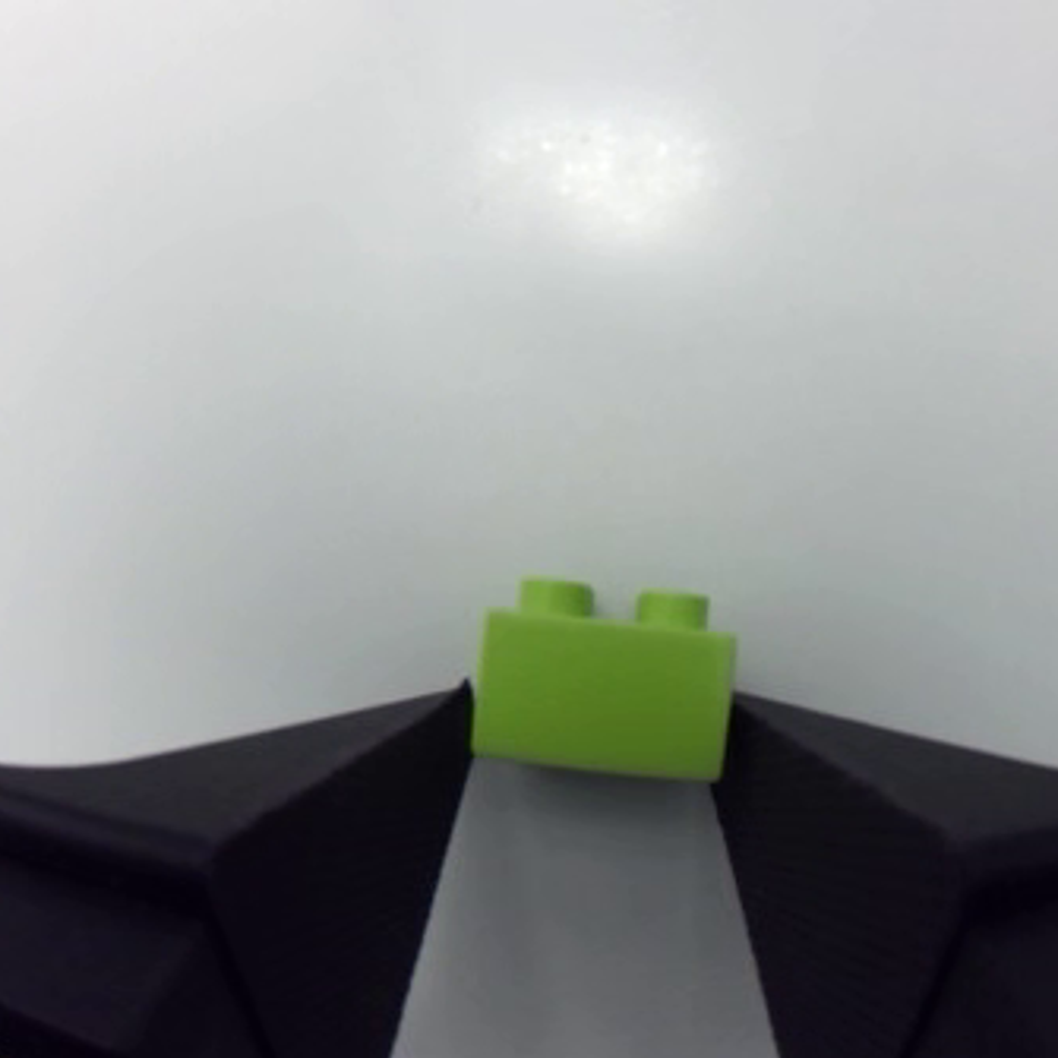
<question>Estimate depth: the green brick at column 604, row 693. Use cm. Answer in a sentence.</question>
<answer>The camera sees the green brick at column 604, row 693 at a depth of 9.0cm.</answer>
